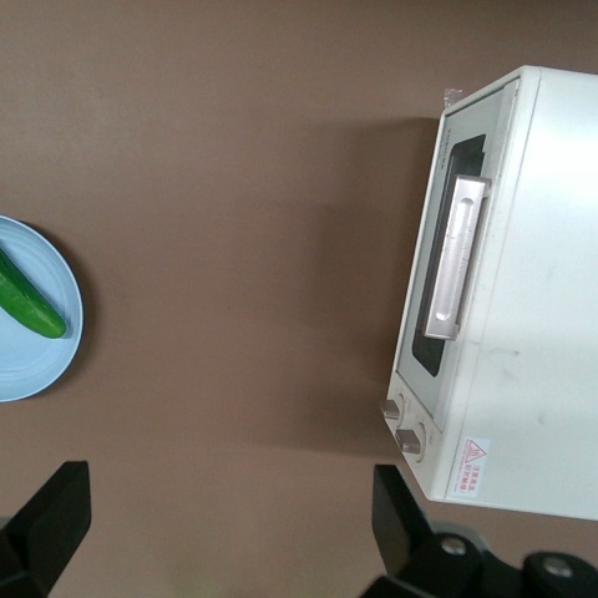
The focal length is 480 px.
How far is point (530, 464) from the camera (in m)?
0.407
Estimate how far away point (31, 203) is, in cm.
56.1
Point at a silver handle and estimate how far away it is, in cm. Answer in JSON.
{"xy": [471, 189], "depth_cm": 37.9}
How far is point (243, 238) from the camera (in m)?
0.574
